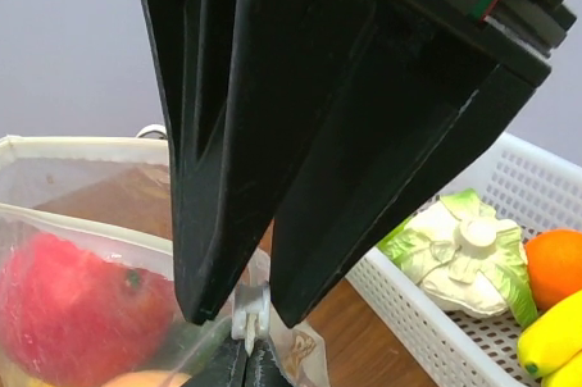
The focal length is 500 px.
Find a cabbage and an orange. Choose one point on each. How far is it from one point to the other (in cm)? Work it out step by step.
Cabbage: pixel (457, 254), depth ≈ 42.7 cm
Orange: pixel (563, 264), depth ≈ 42.5 cm
Offset in the image plane ≈ 9.2 cm
Depth offset = 42.7 - 42.5 = 0.2 cm
Distance = sqrt(offset in the image plane^2 + depth offset^2) = sqrt(9.2^2 + 0.2^2) = 9.2 cm
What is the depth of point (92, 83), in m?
0.65
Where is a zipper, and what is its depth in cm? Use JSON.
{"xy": [251, 324], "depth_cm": 13.6}
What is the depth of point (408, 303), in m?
0.38
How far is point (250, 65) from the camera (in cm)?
8.1
